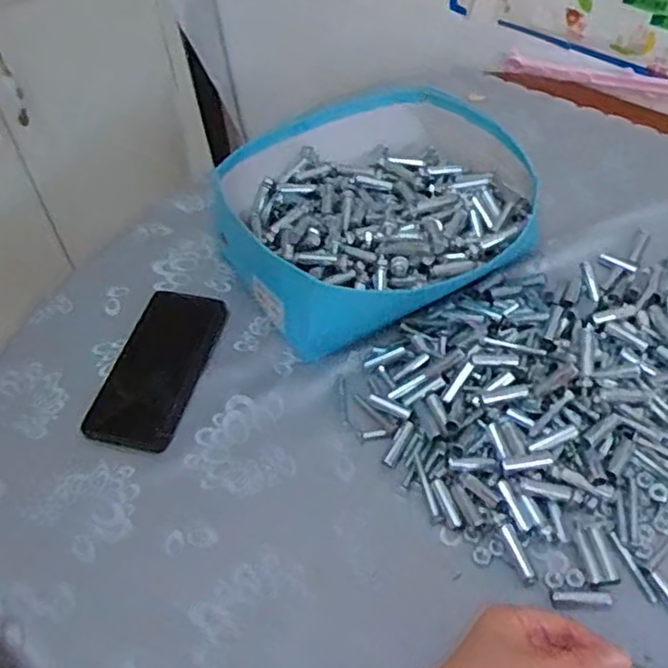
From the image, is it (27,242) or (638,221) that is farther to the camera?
(27,242)

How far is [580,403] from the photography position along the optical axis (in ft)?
1.747

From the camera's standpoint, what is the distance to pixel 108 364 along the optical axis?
2.010 feet

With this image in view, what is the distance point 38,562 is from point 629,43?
2.810ft

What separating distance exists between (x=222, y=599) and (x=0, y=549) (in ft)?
0.564

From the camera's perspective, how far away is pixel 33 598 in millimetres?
481

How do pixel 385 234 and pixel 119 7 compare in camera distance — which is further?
pixel 119 7

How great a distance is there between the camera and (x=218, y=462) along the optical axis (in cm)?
55.0

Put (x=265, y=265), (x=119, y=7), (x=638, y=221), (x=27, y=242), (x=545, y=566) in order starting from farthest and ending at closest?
(x=27, y=242)
(x=119, y=7)
(x=638, y=221)
(x=265, y=265)
(x=545, y=566)

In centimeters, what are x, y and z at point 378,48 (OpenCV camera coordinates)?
(8.2, -52.2, 122.8)

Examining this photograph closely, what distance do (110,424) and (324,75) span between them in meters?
0.956

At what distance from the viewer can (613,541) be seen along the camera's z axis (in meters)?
0.485

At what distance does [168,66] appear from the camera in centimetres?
130.0

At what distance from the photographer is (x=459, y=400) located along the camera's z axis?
54.7cm

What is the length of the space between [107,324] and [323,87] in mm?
842

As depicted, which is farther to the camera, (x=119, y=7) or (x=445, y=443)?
(x=119, y=7)

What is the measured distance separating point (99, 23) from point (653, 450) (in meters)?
1.136

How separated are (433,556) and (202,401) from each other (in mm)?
233

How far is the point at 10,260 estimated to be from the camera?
1374 mm

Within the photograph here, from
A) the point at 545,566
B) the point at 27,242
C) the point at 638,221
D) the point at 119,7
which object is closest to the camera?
the point at 545,566

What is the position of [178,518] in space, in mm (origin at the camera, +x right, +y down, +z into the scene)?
(-119, 141, 512)

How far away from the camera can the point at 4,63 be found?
3.621 ft

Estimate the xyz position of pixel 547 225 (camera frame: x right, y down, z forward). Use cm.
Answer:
(22.7, -11.5, 71.4)
